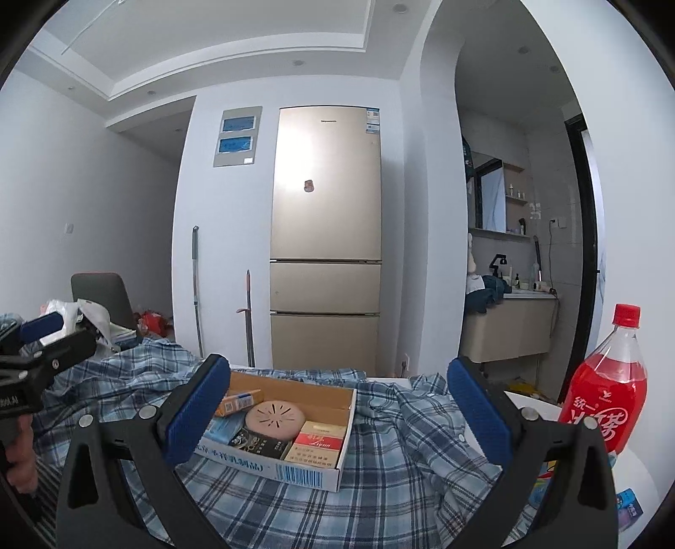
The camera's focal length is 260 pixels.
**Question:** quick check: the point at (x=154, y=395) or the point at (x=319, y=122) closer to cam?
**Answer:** The point at (x=154, y=395)

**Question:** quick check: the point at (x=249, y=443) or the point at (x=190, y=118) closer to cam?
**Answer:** The point at (x=249, y=443)

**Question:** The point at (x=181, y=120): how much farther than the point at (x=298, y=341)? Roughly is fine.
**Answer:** 0.8 metres

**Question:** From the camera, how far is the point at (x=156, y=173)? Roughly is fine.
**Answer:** 2.7 metres

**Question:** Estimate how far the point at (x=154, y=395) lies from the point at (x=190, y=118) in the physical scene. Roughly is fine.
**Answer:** 2.2 metres

